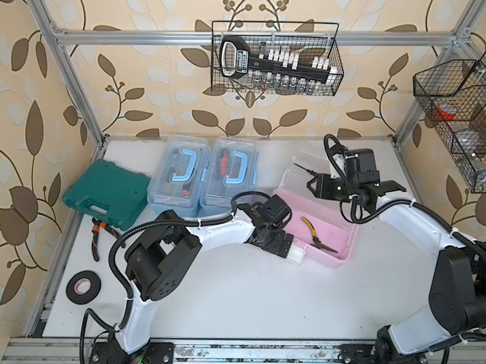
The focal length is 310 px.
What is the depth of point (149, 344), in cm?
66.9
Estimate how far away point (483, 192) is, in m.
0.87
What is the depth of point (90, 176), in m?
1.06
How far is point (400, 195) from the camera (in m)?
0.62
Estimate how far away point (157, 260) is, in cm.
52.1
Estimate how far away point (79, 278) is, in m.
0.87
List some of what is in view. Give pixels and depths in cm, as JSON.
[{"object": "orange screwdriver far box", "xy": [223, 162], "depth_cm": 105.8}, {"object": "black socket set holder", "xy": [236, 62], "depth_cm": 88.0}, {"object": "black tape roll", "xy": [94, 291], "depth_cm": 85.9}, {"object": "green tool case", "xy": [117, 195], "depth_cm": 100.4}, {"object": "red tape roll", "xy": [444, 111], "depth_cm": 82.0}]
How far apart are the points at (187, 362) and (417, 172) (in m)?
1.01
